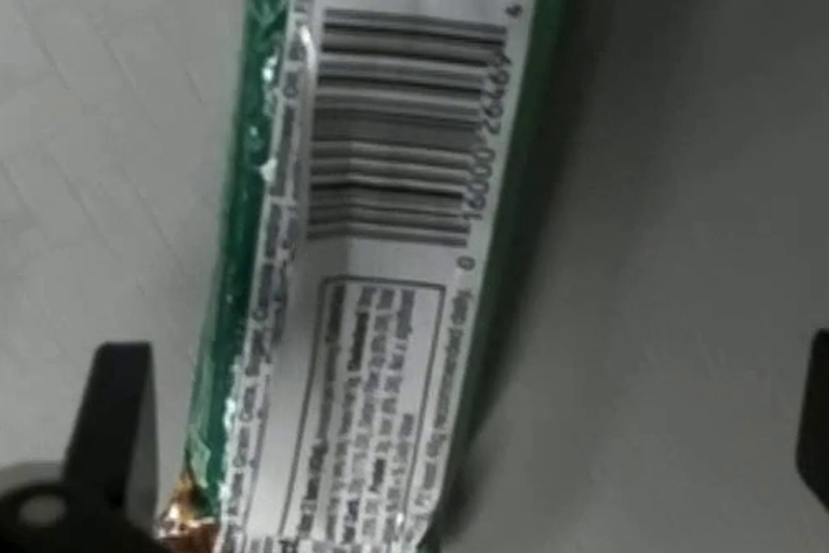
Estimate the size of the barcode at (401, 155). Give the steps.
Actual size ≈ 3.1 cm
Edge pixels: (392, 241), (416, 15)
Apparent size = √((416 - 392)² + (241 - 15)²) = 227 px
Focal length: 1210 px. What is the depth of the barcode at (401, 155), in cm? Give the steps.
Depth = focal length · actual size / apparent size = 1210 · 3.1 / 227 = 16.5 cm
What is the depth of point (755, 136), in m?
0.189
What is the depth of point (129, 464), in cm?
12.6
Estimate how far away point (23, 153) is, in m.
0.190
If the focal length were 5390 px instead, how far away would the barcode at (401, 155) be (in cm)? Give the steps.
Depth = focal length · actual size / apparent size = 5390 · 3.1 / 227 = 73.6 cm
